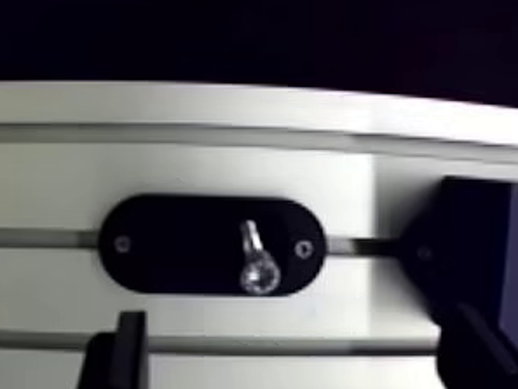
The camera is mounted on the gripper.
How long is the black oval holder located at (170, 234) at its longest point? 10.5 cm.
check: width of the black oval holder located at (170, 234) < 11 cm? Yes.
